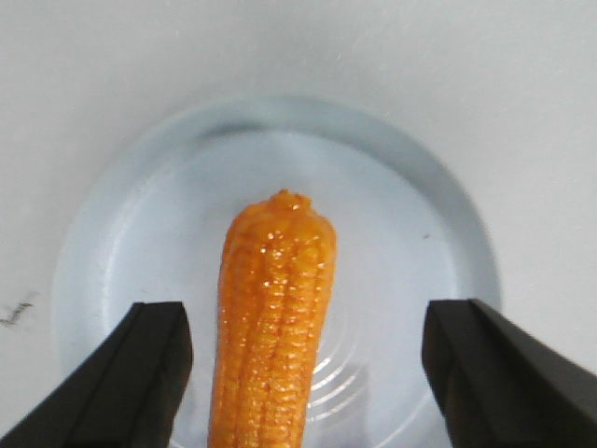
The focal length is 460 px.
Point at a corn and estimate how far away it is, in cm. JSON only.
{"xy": [278, 257], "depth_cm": 15.8}
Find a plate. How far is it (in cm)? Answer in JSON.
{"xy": [145, 238], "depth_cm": 20.0}
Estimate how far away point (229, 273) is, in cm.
16.6
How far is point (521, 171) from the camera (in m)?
0.200
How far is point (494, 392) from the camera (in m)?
0.080
